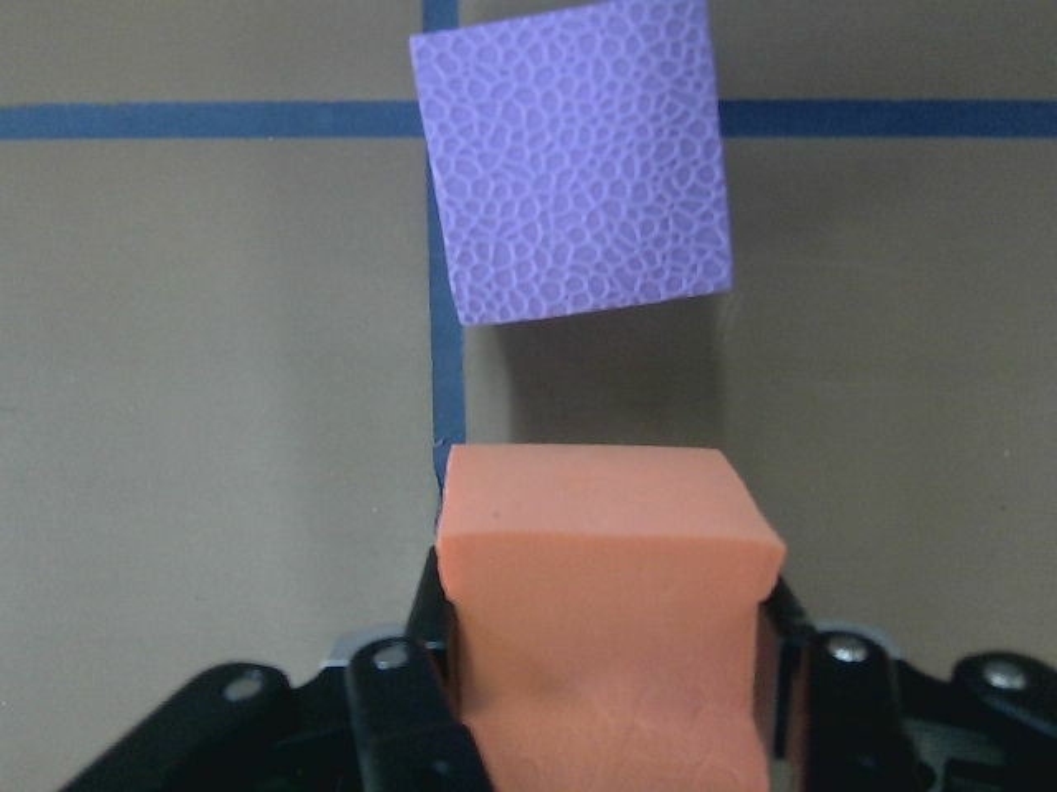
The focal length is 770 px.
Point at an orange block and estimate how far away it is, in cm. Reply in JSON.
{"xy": [603, 612], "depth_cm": 13.2}
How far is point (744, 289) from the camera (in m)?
0.22
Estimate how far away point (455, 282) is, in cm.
16.2
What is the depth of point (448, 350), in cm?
23.3
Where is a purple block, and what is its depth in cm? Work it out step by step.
Position in the image: (573, 160)
Opposite edges: (433, 180), (721, 139)
Size in pixels = √((721 − 433)² + (180 − 139)²) = 291 px
Real size ≈ 5.7 cm
Distance from the camera = focal length × real size / size in pixels = 770 × 5.7 / 291 = 15.1 cm
